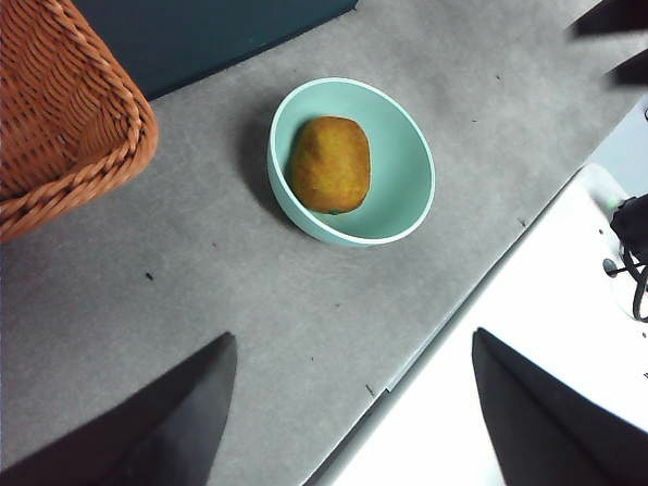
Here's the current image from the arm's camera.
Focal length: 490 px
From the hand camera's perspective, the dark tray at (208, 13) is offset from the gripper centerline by 3.5 inches up.
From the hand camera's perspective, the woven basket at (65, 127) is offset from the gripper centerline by 0.9 inches up.
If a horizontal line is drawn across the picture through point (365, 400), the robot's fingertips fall above it.
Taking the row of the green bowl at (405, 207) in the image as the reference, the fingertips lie below it.
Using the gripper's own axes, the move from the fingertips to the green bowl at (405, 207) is 1.3 inches to the right, 1.6 inches down and 9.1 inches forward.
